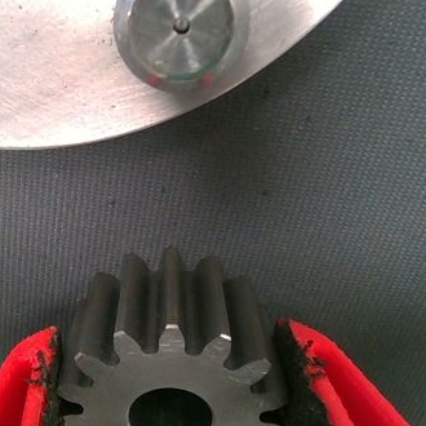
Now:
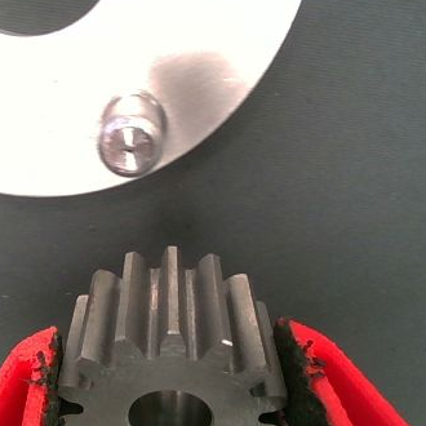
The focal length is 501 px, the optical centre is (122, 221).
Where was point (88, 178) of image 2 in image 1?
[98, 116]
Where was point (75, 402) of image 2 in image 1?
on the gripper
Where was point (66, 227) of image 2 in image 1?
[69, 199]
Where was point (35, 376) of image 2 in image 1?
on the gripper
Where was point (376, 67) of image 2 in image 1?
out of view
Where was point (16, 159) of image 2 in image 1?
out of view
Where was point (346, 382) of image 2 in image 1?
on the gripper
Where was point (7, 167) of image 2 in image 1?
out of view
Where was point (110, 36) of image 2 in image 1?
out of view
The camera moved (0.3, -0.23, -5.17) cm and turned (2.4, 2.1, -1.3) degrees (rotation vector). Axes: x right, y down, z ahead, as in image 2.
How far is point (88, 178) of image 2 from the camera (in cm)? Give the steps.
In image 1: (98, 116)
Lens distortion: small
With the camera's turn undone = (98, 116) rotated by (-2.4, -2.1, 1.3) degrees = (82, 137)
Disparity in y = 137 - 178 = -41 px
Pixels from centre = 137 - 221 = -84 px
Depth = (focal length × move down - pixels from centre × move ahead) / disparity = (501 × (-0.23) - (-84) × (-5.17)) / (-41) = (-115.23 - 434.28) / (-41) = -549.51 / (-41) = 13.4 cm
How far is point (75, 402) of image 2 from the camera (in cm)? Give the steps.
In image 1: it moves with the camera, so can't triangulate
Estimated depth ≈ 8.7 cm
